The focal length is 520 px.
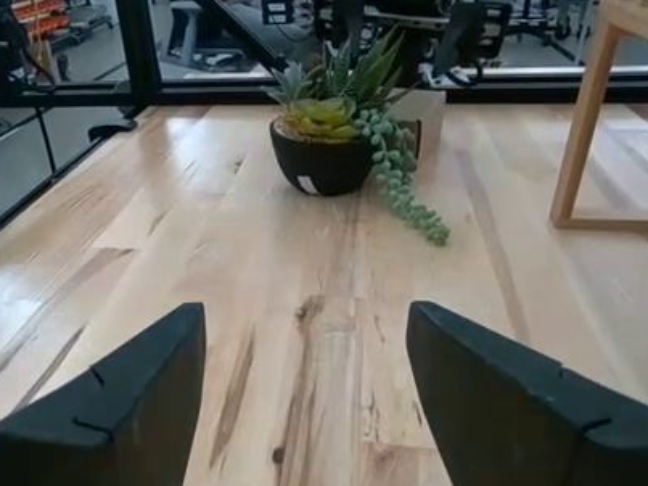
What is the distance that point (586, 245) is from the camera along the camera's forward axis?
40.0 centimetres

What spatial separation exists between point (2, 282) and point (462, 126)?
49.7 centimetres

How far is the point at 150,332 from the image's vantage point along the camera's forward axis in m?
0.087

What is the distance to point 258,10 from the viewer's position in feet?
6.680

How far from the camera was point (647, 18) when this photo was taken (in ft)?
0.996

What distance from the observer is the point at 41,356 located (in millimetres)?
291

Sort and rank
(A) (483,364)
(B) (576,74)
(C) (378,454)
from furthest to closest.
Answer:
(B) (576,74) → (C) (378,454) → (A) (483,364)

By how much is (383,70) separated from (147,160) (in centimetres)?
26.4

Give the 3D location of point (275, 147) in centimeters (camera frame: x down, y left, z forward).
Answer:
(-8.5, 4.4, 46.1)

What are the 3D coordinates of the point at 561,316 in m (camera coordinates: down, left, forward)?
(0.044, -0.140, 0.329)

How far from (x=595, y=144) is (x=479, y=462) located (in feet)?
1.846

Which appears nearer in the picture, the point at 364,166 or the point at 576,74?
the point at 364,166

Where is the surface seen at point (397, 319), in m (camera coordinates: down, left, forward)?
(0.046, -0.043, 0.324)

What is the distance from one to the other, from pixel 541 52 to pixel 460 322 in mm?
3810

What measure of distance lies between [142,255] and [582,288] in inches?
12.04

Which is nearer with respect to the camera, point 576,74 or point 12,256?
point 12,256

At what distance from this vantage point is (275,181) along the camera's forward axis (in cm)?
49.9

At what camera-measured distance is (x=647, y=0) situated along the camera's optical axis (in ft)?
1.002

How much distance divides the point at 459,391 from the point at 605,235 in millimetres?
375

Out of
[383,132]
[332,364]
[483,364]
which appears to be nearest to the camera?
[483,364]

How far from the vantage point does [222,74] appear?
0.771 meters

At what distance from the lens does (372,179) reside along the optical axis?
0.495 m

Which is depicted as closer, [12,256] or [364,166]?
[12,256]
